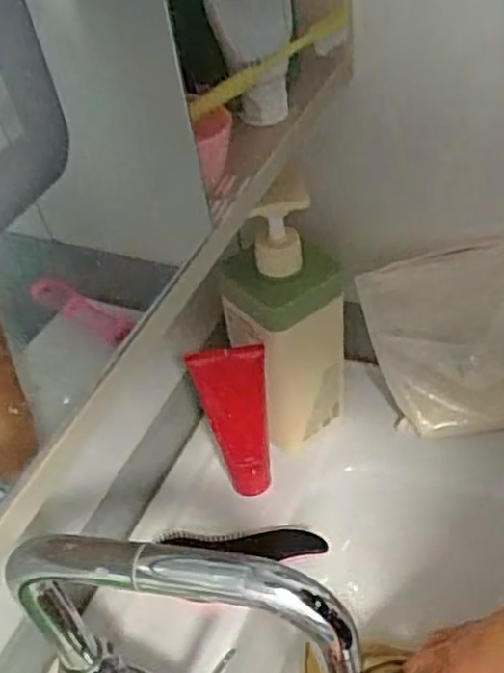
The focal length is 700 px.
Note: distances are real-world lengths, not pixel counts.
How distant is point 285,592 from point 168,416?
13.48 inches

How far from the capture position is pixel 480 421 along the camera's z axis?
62.8 cm

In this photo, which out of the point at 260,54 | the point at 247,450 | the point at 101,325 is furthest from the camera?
the point at 101,325

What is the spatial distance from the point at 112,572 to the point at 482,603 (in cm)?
42.7

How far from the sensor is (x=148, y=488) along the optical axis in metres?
0.611

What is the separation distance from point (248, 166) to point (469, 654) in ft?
1.182

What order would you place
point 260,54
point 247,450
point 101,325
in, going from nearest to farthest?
point 260,54, point 247,450, point 101,325

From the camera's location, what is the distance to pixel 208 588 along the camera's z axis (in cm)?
30.5

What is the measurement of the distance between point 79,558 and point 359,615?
0.386 meters

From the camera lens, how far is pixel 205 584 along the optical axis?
306mm

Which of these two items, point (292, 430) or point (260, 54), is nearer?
point (260, 54)

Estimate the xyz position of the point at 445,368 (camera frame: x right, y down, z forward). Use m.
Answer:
(0.176, 0.032, 0.619)

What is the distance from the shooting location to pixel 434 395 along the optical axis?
0.631 meters

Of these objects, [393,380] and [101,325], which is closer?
[393,380]

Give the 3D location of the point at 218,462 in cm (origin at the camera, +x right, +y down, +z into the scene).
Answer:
(-3.0, 12.0, 64.0)

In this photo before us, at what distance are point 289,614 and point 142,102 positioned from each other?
0.505 metres

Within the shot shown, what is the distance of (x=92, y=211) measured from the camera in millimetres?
734

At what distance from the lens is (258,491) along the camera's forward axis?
0.615m

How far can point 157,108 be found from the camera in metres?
0.677

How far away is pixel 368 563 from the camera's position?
0.624m

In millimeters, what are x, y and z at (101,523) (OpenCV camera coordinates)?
(-121, 154, 564)

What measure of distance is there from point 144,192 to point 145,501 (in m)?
0.308
